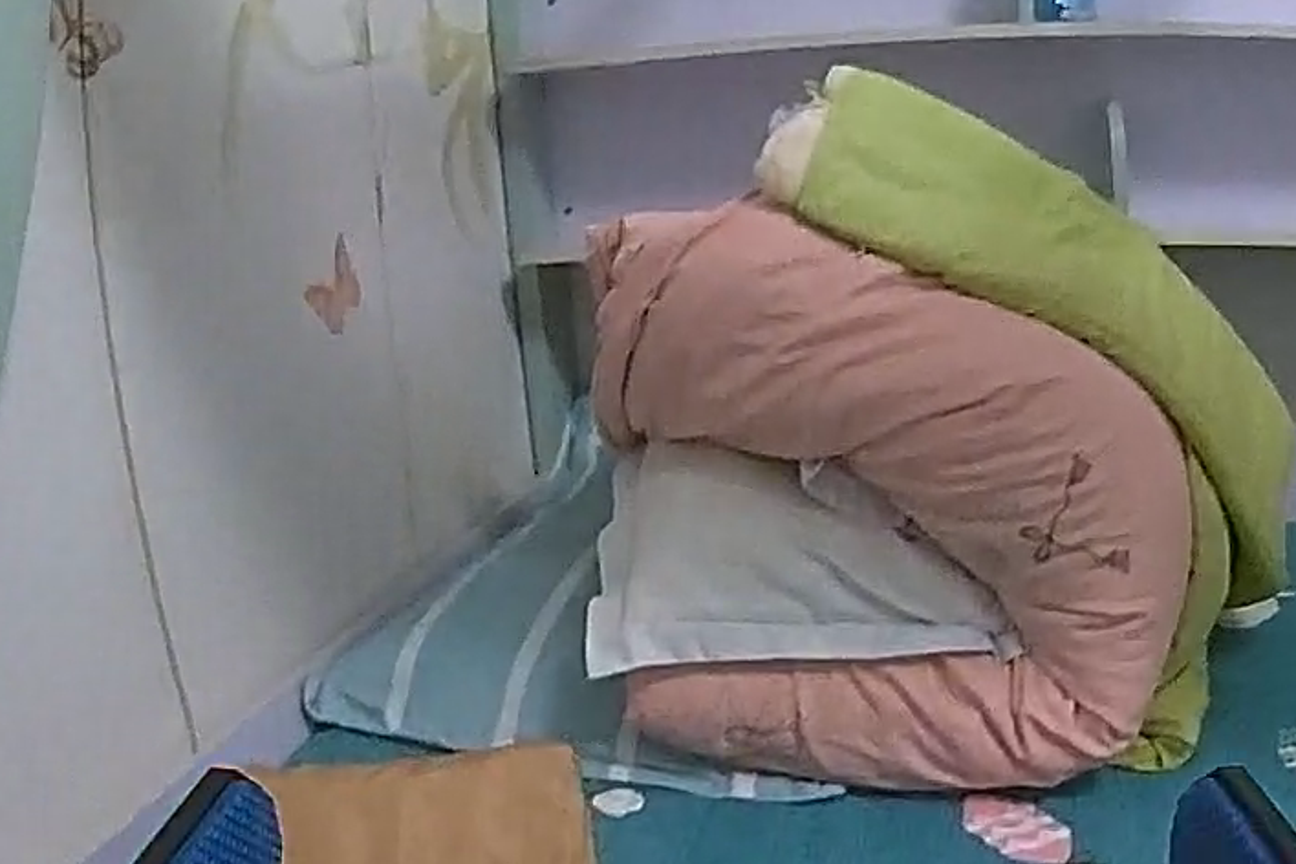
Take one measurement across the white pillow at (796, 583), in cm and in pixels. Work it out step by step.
Real size ≈ 16.6 cm
Edge pixels: (790, 467), (801, 663)
Size in the image = √((801 − 790)² + (663 − 467)²) = 196 px
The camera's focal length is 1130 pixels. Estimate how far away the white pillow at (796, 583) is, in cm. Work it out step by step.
Depth = focal length × real size ÷ size in the image = 1130 × 16.6 ÷ 196 = 95.7 cm
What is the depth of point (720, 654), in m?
0.898
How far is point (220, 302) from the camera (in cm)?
89.1
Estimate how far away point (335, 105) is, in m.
1.038
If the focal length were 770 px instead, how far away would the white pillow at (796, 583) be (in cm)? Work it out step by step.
Depth = focal length × real size ÷ size in the image = 770 × 16.6 ÷ 196 = 65.2 cm
